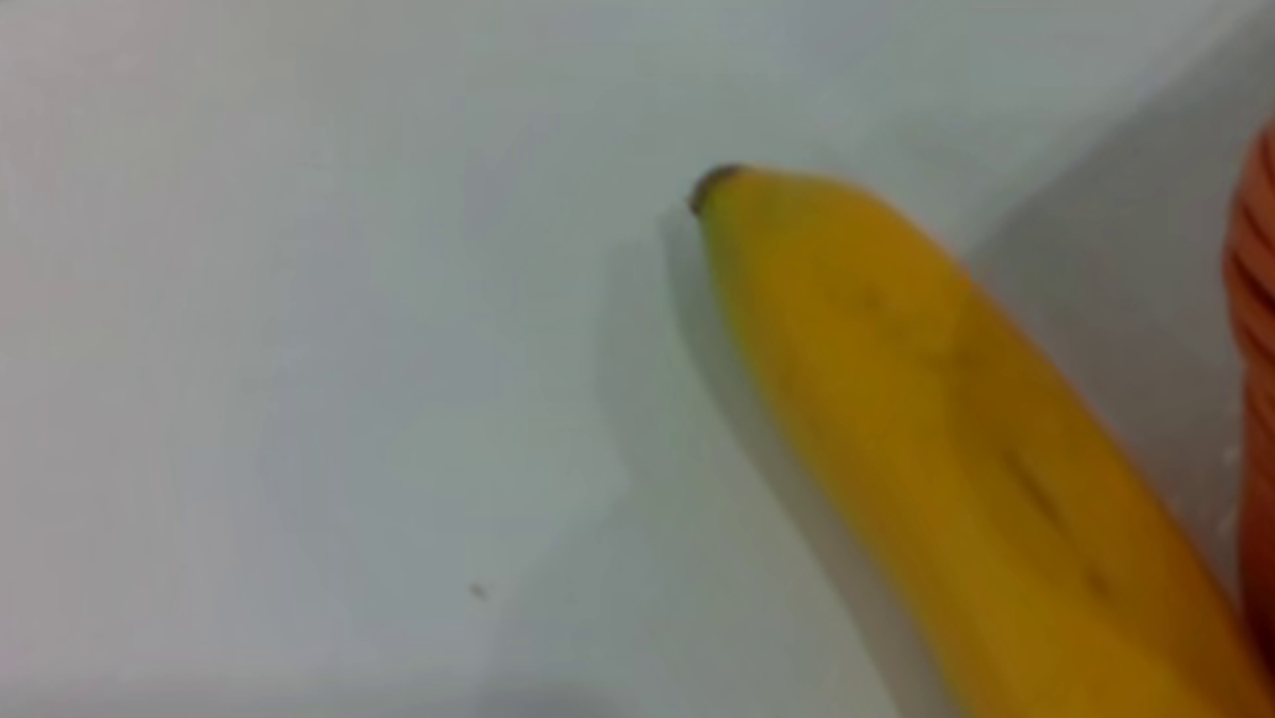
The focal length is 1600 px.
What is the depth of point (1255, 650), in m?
0.216
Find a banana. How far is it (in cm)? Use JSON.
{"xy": [1068, 619], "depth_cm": 20.7}
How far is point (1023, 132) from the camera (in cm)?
29.5
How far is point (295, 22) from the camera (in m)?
0.282
